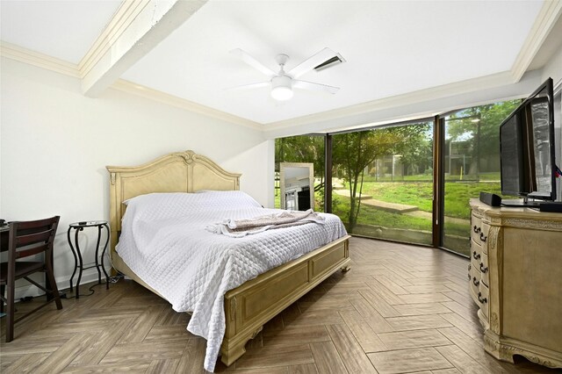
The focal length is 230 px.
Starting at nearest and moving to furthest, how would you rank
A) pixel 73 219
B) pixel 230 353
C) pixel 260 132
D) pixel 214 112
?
pixel 230 353 → pixel 73 219 → pixel 214 112 → pixel 260 132

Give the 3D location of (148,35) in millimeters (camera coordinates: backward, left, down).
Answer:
(-1575, 888, -1017)

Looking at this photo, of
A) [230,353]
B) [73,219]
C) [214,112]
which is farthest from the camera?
[214,112]

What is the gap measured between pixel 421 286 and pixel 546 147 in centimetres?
173

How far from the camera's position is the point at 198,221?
2529 millimetres

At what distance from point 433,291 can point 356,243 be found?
194 cm

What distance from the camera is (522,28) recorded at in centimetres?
183

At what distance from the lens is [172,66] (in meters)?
2.46

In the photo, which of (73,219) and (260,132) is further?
(260,132)

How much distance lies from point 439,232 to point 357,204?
1.47 metres

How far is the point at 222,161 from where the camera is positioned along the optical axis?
412cm

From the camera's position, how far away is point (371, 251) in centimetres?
388

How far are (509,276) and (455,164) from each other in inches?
103

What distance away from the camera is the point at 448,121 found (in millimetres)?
3725

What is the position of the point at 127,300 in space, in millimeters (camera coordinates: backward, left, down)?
(-2271, 1484, 1101)

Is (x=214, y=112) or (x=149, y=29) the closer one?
(x=149, y=29)

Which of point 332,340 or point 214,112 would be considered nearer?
point 332,340

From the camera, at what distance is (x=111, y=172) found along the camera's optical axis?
2.75 meters

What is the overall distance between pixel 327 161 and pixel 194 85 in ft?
10.2

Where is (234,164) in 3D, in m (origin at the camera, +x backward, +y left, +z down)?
(-4.34, 0.87, -0.41)

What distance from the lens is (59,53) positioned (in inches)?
88.6

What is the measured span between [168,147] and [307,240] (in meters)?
2.40

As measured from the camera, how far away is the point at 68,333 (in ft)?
5.82
